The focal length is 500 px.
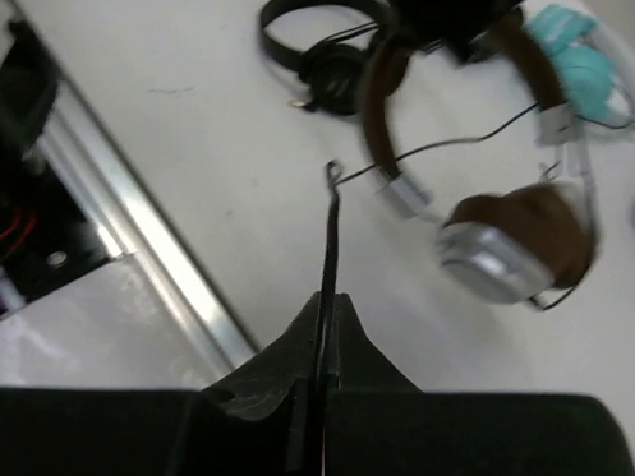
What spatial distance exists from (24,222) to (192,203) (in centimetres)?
12.7

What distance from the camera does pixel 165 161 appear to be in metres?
0.46

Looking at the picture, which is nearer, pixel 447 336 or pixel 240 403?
pixel 240 403

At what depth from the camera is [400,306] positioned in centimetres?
45.2

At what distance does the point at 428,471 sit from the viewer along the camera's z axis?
3.0 centimetres

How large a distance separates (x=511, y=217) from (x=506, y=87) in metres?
0.38

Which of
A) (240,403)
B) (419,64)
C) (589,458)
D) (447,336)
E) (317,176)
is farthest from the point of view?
(419,64)

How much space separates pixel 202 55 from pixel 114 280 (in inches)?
9.84

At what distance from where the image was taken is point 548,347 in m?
0.47

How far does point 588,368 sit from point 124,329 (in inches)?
16.62

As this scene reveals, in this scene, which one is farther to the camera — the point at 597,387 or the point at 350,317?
the point at 597,387

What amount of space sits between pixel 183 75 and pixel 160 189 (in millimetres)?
128

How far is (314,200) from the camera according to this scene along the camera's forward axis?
1.560 ft

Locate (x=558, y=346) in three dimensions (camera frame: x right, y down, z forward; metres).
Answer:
(0.236, 0.106, 0.473)

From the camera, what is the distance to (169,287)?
0.41 m

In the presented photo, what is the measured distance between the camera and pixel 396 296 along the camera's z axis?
454 millimetres

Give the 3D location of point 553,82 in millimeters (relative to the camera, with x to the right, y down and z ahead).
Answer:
(158, -104, 324)

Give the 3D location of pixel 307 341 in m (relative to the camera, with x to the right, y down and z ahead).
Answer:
(-0.002, 0.021, 0.103)

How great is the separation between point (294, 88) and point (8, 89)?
284 millimetres

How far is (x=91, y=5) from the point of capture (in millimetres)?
505

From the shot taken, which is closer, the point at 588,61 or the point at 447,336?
the point at 447,336

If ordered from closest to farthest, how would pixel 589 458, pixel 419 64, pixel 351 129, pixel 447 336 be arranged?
1. pixel 589 458
2. pixel 447 336
3. pixel 351 129
4. pixel 419 64

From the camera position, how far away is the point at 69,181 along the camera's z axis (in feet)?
1.40
